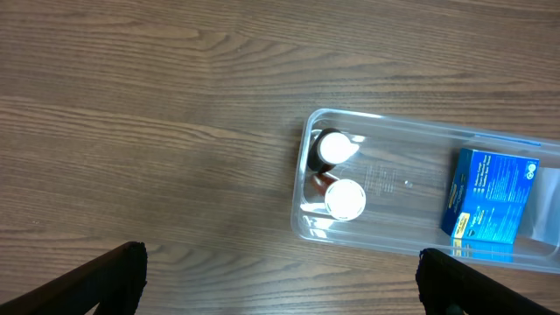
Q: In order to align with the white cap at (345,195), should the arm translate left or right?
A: right
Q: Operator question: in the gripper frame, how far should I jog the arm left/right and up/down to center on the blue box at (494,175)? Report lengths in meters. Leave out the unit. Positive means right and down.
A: [0.260, 0.097]
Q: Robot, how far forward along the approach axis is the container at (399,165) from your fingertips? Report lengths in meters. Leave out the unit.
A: 0.268
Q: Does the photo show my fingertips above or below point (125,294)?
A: Above.
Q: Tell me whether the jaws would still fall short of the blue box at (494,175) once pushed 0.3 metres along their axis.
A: No.
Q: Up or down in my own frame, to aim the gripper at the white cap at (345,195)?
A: down
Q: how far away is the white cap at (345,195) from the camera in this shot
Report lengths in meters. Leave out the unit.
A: 0.235
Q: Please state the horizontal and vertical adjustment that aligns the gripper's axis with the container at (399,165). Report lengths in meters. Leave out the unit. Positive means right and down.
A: [0.159, 0.105]
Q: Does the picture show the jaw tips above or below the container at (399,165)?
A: Below.
